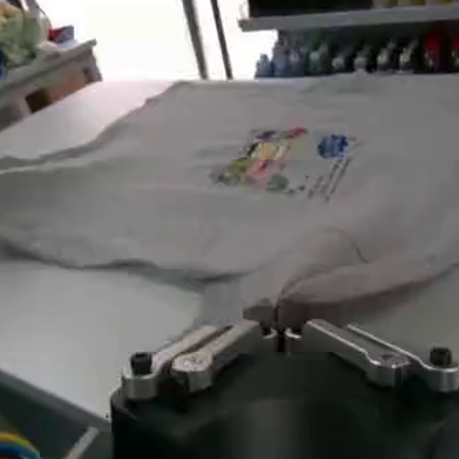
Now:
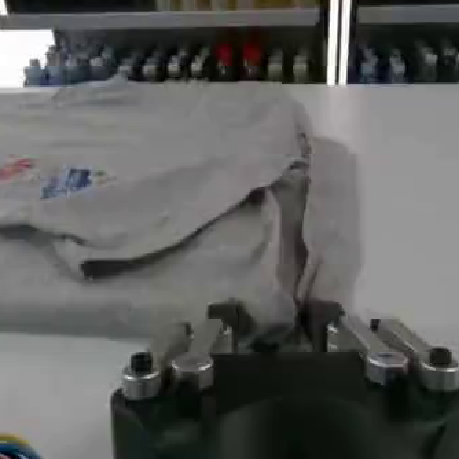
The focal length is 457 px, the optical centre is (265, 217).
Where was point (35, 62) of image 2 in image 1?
[264, 56]
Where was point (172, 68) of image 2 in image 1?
[381, 59]
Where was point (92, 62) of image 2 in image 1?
[311, 56]
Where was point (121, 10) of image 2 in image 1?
[342, 9]
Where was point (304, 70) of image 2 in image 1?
out of view
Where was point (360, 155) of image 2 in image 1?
out of view
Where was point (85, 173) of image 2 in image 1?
[344, 141]
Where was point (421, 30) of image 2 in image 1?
out of view
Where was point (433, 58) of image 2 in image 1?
out of view
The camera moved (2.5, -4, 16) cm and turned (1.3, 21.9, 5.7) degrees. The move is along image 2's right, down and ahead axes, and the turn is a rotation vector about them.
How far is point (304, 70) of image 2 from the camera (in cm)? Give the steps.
Same point in image 1: out of view, so can't triangulate
Depth ≈ 124.2 cm
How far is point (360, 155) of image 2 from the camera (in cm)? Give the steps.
Same point in image 1: out of view, so can't triangulate
Depth ≈ 37.9 cm
